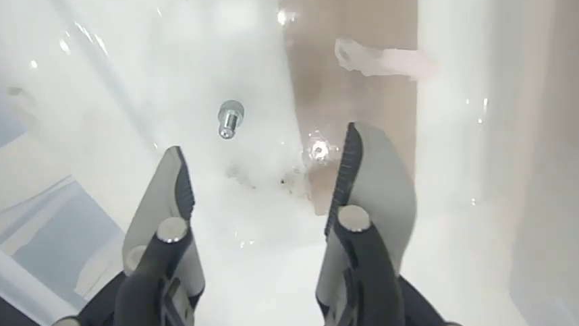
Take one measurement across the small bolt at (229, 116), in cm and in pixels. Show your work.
Physical span: about 2.0 cm
Opposite edges: (220, 135), (237, 101)
Span in the image = sqrt((237 - 220)^2 + (135 - 101)^2) = 38 px
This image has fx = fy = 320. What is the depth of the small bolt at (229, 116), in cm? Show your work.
Distance from the camera = focal length * physical span / span in the image = 320 * 2.0 / 38 = 16.8 cm
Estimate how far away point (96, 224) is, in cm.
21.0
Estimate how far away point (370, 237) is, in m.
0.083
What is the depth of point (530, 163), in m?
0.190
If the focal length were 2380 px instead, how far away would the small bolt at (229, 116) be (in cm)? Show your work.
Distance from the camera = focal length * physical span / span in the image = 2380 * 2.0 / 38 = 125.3 cm
